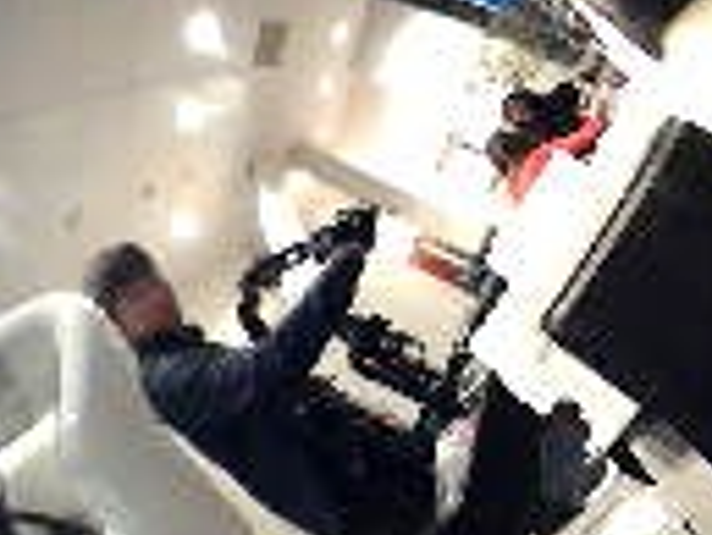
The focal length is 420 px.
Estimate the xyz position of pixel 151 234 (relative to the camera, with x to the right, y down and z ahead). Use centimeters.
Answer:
(-234.1, -33.9, 459.1)

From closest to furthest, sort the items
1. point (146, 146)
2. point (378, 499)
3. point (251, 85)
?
point (378, 499) < point (146, 146) < point (251, 85)

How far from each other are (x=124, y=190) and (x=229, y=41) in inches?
77.78

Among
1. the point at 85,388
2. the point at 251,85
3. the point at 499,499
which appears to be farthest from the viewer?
the point at 251,85

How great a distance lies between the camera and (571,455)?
27.47 inches

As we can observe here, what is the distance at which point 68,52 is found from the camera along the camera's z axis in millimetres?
2795

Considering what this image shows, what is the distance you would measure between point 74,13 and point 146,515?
3.866 metres

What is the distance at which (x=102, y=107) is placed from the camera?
10.964 feet

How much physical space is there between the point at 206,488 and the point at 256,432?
23.74 inches

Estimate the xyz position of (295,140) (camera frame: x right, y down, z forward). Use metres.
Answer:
(-0.979, -1.943, 6.304)

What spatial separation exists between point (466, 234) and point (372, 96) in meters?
2.799

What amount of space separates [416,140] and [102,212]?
15.193ft

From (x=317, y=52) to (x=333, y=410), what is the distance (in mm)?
5919

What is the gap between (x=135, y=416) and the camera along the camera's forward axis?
27.7 centimetres

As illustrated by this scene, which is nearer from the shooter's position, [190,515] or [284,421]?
[190,515]

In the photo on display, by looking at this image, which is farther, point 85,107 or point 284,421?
point 85,107

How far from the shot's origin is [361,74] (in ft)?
21.694

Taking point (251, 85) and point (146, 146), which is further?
point (251, 85)

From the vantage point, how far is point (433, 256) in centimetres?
648.3

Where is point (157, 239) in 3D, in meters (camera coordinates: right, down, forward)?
(-2.332, -0.286, 4.720)

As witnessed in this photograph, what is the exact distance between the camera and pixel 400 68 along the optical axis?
637.5 cm

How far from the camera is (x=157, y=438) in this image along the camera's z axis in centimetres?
28.1

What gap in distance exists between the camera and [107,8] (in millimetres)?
2868
